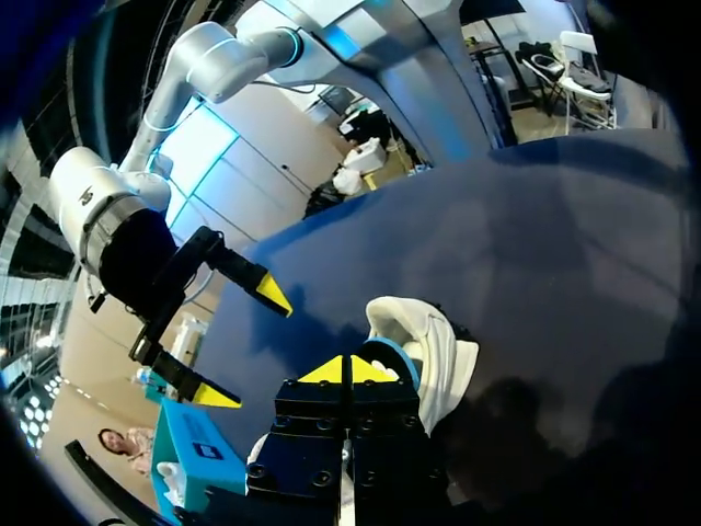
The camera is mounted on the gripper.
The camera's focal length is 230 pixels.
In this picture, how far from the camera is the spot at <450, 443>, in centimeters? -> 16.3
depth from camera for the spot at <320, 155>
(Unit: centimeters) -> 258.1
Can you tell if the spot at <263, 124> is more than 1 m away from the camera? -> Yes.
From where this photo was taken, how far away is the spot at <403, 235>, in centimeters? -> 37.2
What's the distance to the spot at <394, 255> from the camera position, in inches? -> 14.2
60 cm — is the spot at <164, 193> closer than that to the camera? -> Yes.
